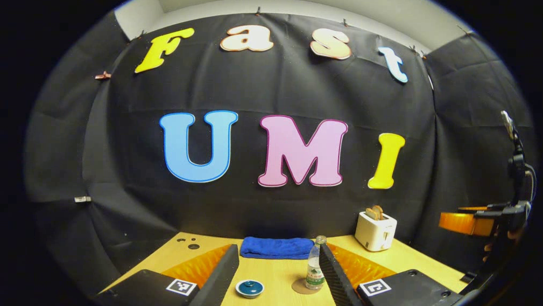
Which object has the greater depth, the blue towel at (276, 247) or the toaster at (375, 230)?
Options: the blue towel | the toaster
the blue towel
How far back from the lens is the teacup at (249, 289)?
Options: 876 mm | 325 mm | 534 mm | 1440 mm
325 mm
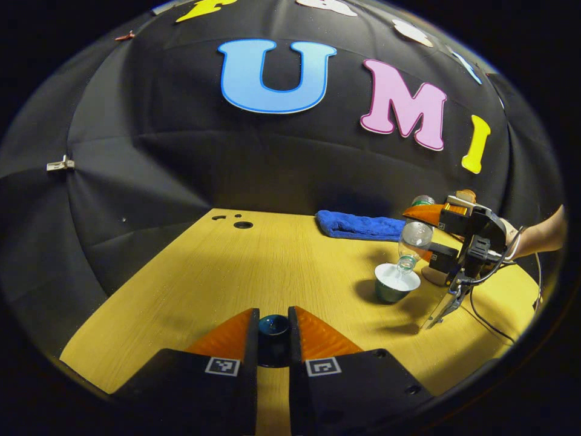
Which object has the greater depth, the open teacup at (395, 285) or the folded blue towel at (360, 226)?
Options: the folded blue towel | the open teacup
the folded blue towel
How far back from the lens is the point at (305, 321)?
Options: 115 mm | 61 mm
115 mm
